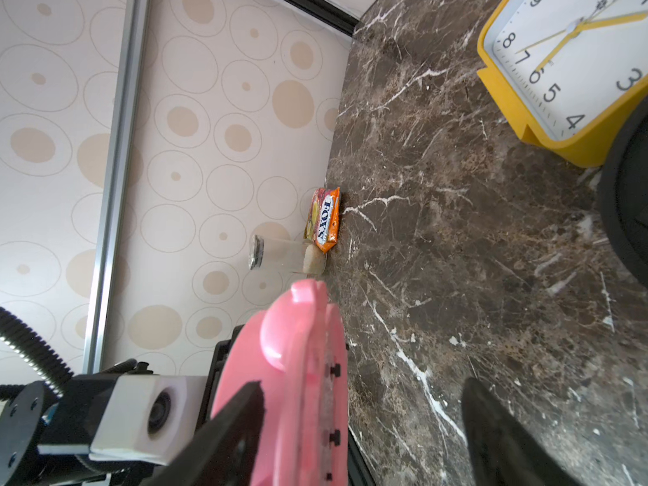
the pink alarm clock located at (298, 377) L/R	left
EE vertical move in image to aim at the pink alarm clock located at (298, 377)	up
